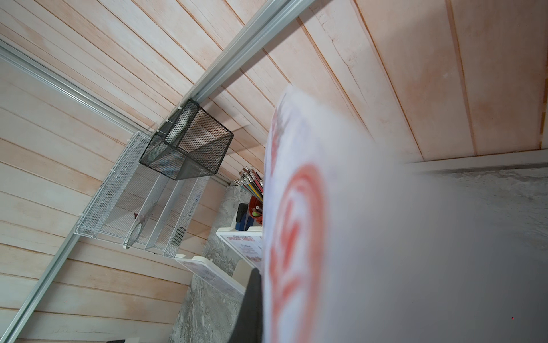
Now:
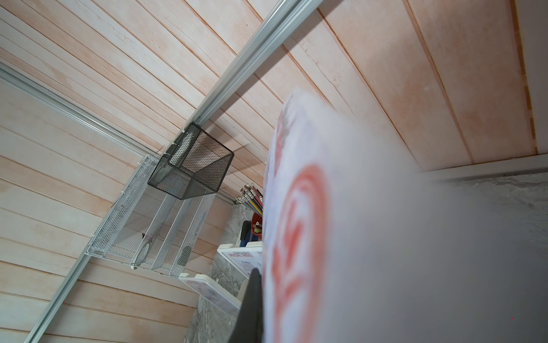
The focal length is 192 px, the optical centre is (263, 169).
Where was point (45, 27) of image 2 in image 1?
out of view
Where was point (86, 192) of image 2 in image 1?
[72, 169]
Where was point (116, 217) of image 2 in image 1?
[106, 196]
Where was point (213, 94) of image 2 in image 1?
[215, 69]
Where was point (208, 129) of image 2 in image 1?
[206, 107]
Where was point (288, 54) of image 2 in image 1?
[303, 27]
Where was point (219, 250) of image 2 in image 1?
[218, 233]
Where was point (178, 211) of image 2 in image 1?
[171, 191]
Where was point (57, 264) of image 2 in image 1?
[44, 242]
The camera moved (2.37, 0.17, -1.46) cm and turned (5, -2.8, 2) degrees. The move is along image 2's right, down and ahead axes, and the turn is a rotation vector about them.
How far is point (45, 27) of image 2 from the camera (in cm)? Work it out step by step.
Same point in image 1: out of view, so can't triangulate
Estimated depth ≈ 42.5 cm
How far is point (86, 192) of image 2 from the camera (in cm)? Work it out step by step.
Same point in image 1: (72, 169)
Lens distortion: small
With the camera's turn undone = (72, 169) rotated by (-5, 2.8, -2) degrees = (89, 192)
Shift in x = 89 - 86 = 3 px, too small to triangulate
Estimated depth ≈ 68.2 cm
